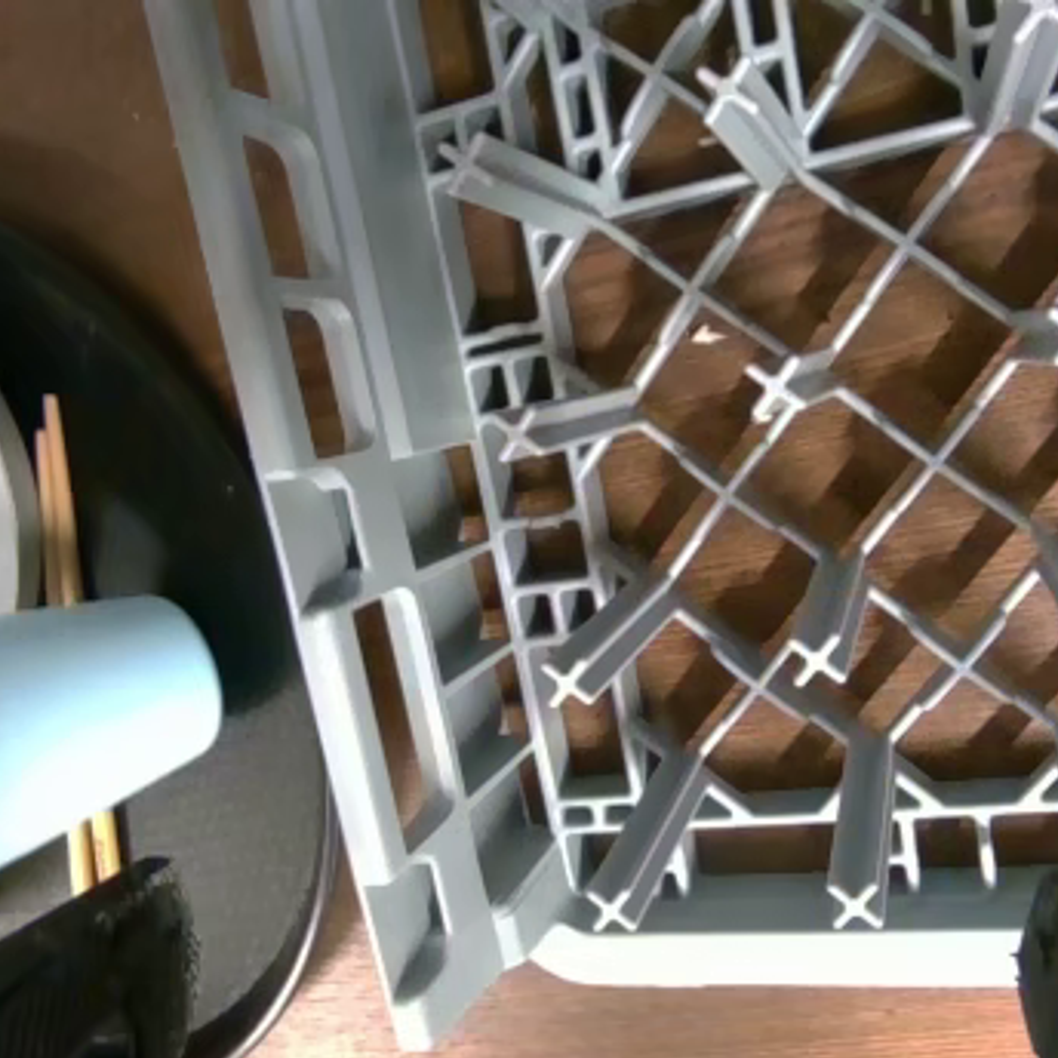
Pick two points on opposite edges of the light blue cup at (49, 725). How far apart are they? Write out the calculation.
Physical size: about 6.6 cm
Edge pixels: (32, 613), (66, 829)
Size in pixels = sqrt((66 - 32)^2 + (829 - 613)^2) = 219 px
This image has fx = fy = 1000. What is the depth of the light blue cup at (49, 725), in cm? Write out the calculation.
Depth = focal length * physical size / size in pixels = 1000 * 6.6 / 219 = 30.1 cm
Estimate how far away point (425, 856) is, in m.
0.246
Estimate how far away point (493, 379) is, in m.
0.294
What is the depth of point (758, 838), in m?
0.304
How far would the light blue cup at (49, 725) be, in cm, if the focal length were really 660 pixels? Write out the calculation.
Depth = focal length * physical size / size in pixels = 660 * 6.6 / 219 = 19.9 cm
